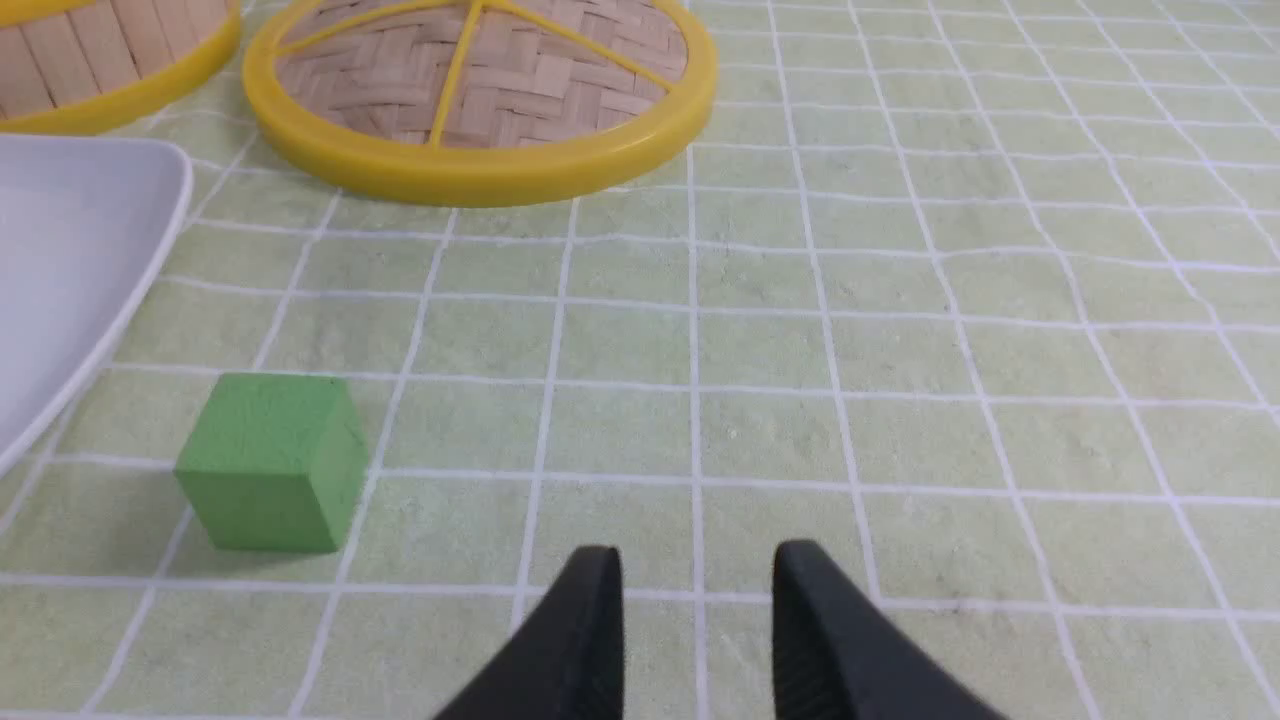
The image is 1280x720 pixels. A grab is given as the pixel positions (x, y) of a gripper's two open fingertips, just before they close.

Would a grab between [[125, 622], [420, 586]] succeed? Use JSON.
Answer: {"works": false, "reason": "misses"}

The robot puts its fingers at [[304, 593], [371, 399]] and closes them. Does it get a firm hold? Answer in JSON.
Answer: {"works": true}

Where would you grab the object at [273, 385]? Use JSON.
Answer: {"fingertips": [[173, 574], [356, 397]]}

